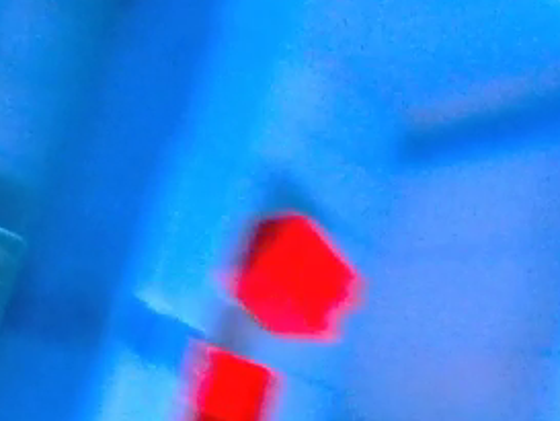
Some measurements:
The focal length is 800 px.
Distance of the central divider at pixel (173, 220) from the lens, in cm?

The depth is 19.6 cm.

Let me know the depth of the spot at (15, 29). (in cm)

Approximately 28.7 cm.

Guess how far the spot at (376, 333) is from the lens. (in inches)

I'd say 13.7 in.

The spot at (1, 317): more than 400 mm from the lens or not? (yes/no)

No.

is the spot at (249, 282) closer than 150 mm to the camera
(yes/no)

No.

